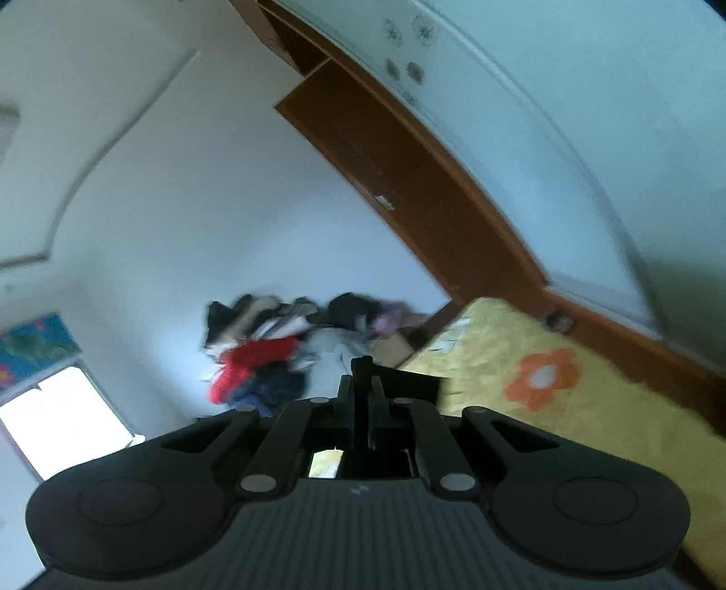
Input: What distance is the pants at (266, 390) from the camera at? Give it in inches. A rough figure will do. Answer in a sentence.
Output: The pants at (266, 390) lies at roughly 76 in from the camera.
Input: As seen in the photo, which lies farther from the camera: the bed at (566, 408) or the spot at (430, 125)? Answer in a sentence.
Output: Given the bed at (566, 408) and the spot at (430, 125), the farther one from the lens is the spot at (430, 125).
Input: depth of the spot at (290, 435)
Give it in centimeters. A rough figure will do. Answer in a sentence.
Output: The z-distance from the camera to the spot at (290, 435) is 7 cm.
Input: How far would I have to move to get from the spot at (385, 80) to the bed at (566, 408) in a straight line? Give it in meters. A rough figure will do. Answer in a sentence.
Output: The spot at (385, 80) and the bed at (566, 408) sit about 1.31 m from each other.
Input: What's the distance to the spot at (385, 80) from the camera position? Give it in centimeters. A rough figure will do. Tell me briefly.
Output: The spot at (385, 80) is at a depth of 113 cm.
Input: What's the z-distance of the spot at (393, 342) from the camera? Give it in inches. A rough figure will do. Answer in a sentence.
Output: Measured from the camera, the spot at (393, 342) is 87 in away.
